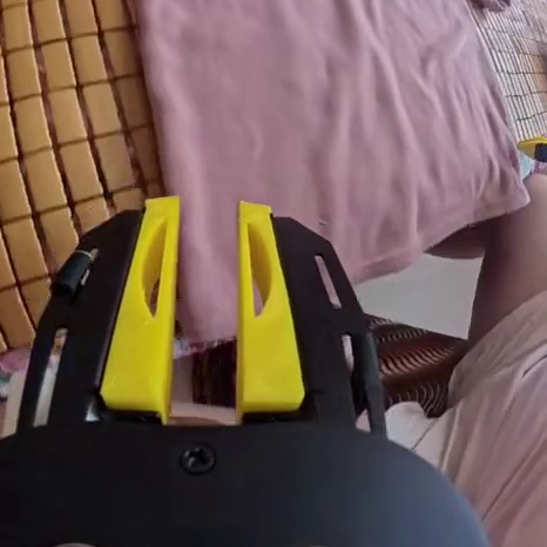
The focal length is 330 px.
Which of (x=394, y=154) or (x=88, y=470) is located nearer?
(x=88, y=470)

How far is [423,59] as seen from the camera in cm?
33.9

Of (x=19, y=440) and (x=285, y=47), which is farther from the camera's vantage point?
(x=285, y=47)

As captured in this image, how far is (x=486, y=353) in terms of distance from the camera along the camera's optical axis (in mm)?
444

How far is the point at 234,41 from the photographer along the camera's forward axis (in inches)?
9.24

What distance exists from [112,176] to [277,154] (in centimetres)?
13.6

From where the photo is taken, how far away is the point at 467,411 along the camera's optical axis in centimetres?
39.3

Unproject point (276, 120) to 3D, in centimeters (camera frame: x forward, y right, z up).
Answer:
(26.2, 0.6, 12.8)

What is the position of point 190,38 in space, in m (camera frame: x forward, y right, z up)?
(0.216, -0.062, 0.189)

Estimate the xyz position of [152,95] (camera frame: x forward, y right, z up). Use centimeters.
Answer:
(21.6, -9.1, 13.4)

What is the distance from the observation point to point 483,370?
43.0 cm

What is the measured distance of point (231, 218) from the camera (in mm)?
253

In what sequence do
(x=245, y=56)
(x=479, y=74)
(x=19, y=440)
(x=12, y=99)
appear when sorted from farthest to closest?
1. (x=479, y=74)
2. (x=245, y=56)
3. (x=12, y=99)
4. (x=19, y=440)

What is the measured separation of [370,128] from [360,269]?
139 mm

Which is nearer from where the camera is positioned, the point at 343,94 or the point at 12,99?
the point at 12,99

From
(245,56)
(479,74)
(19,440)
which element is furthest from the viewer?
(479,74)

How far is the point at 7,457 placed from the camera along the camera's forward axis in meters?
0.043

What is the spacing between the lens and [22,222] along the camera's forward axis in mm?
186

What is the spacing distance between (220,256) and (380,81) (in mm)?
252

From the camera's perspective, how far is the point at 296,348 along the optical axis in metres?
0.079

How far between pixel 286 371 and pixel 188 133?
0.692ft

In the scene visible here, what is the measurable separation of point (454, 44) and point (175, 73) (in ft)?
1.384

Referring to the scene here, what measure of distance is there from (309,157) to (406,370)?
36.5 centimetres
